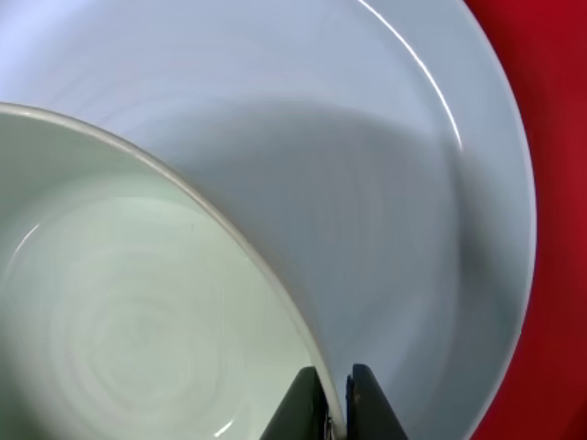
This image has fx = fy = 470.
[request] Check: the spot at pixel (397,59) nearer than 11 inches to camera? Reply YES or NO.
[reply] YES.
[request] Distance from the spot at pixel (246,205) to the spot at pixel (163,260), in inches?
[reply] The straight-line distance between the spot at pixel (163,260) and the spot at pixel (246,205) is 1 inch.
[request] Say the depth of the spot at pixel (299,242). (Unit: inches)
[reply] From the viewpoint of this photo, the spot at pixel (299,242) is 5 inches away.
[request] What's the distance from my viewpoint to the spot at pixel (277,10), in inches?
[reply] From where the picture was taken, the spot at pixel (277,10) is about 5 inches away.
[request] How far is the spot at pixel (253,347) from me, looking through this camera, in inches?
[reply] Relative to the camera, the spot at pixel (253,347) sits at a depth of 5 inches.
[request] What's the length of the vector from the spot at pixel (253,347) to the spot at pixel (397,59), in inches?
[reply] The distance of the spot at pixel (253,347) from the spot at pixel (397,59) is about 4 inches.
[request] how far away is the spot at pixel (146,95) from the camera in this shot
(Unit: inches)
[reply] The spot at pixel (146,95) is at a depth of 6 inches.
